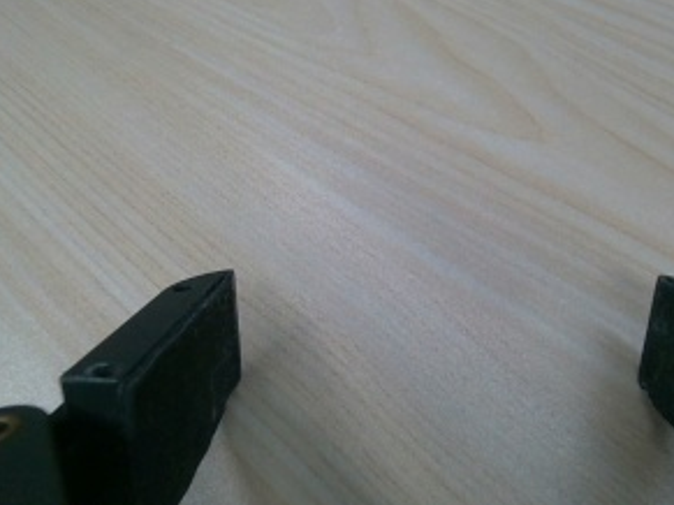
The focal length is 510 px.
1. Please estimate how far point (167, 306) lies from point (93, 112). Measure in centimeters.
~9.3 centimeters
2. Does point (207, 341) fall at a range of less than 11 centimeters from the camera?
yes
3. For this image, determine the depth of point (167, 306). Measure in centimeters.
~7.6 centimeters
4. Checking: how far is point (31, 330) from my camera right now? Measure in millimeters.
~113 millimeters
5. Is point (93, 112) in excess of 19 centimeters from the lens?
no
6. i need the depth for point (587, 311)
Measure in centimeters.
~10.2 centimeters
